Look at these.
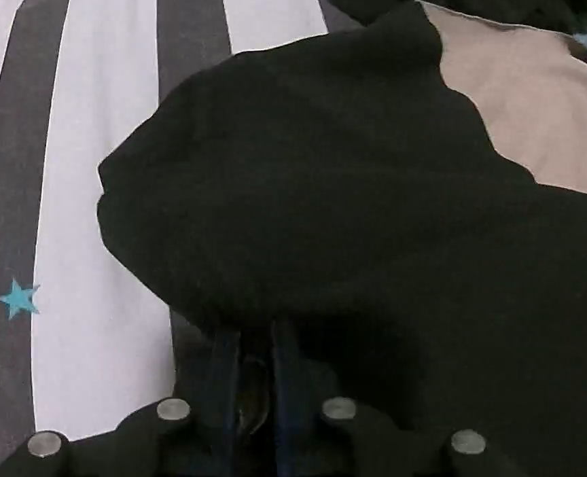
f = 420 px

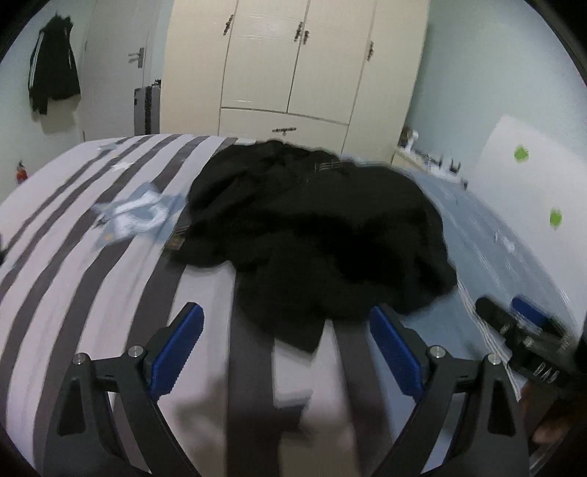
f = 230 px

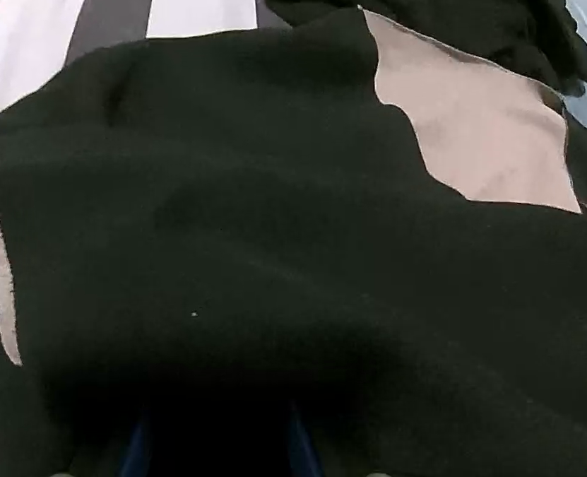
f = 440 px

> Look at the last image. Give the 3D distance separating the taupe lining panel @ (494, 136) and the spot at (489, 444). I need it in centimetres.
20.6 cm
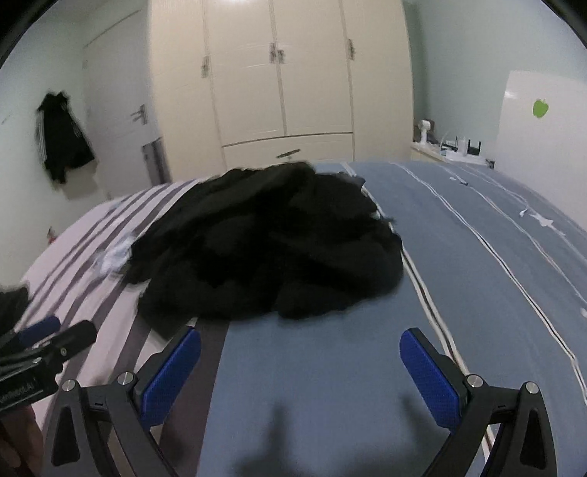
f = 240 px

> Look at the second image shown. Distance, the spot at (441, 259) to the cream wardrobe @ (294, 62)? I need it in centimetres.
128.3 cm
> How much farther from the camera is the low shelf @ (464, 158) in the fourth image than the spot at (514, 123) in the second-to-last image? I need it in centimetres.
56.6 cm
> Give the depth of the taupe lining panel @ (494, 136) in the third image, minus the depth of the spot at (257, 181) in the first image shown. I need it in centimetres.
8.8 cm
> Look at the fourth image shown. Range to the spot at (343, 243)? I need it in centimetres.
25.9 cm
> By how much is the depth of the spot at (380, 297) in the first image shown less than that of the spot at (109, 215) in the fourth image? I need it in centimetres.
52.3 cm
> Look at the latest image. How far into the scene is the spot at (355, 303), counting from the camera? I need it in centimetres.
24.7 cm
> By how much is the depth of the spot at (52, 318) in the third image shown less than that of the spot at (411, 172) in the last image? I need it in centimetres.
58.4 cm
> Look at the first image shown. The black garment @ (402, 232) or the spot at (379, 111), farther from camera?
the spot at (379, 111)
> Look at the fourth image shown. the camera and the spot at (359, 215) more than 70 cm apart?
no
